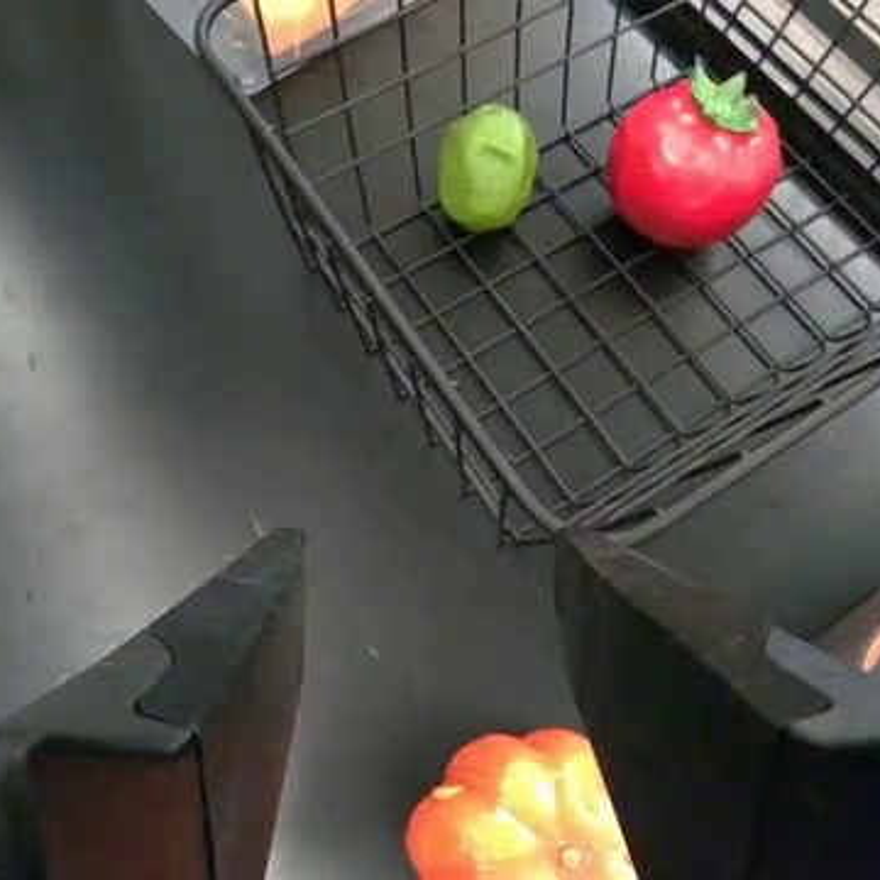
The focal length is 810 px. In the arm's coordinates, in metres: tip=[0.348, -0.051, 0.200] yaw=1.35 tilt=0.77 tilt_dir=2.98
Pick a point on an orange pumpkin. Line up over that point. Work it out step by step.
Orange pumpkin: pixel (517, 822)
Spot straight below the gripper: (431, 712)
Offset right in the image ≈ 0.023 m
Offset up in the image ≈ -0.036 m
Image right, in the arm's axes = (cos(yaw), sin(yaw)) = (cos(1.35), sin(1.35)) = (0.219, 0.976)
Image up, in the arm's axes = (-sin(yaw), cos(yaw)) = (-0.976, 0.219)
Move = offset right × image right + offset up × image up = 0.023 × (0.219, 0.976) + (-0.036) × (-0.976, 0.219) = (0.040, 0.015) m
Target = tip + move = (0.348, -0.051) + (0.040, 0.015) = (0.388, -0.036) m
Length of the move = √(0.040² + 0.015²) = 0.043 m
Lined up before the move (within 0.02 m)? 0.043 ≥ 0.02, so no
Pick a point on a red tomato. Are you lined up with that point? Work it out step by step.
Red tomato: pixel (697, 143)
Spot straight below the gripper: (431, 712)
Offset right in the image ≈ 0.109 m
Offset up in the image ≈ 0.208 m
Image right, in the arm's axes = (cos(yaw), sin(yaw)) = (cos(1.35), sin(1.35)) = (0.219, 0.976)
Image up, in the arm's axes = (-sin(yaw), cos(yaw)) = (-0.976, 0.219)
Move = offset right × image right + offset up × image up = 0.109 × (0.219, 0.976) + 0.208 × (-0.976, 0.219) = (-0.179, 0.152) m
Target = tip + move = (0.348, -0.051) + (-0.179, 0.152) = (0.169, 0.101) m
Length of the move = √((-0.179)² + 0.152²) = 0.235 m
Lined up (within 0.02 m)? 0.235 ≥ 0.02, so no
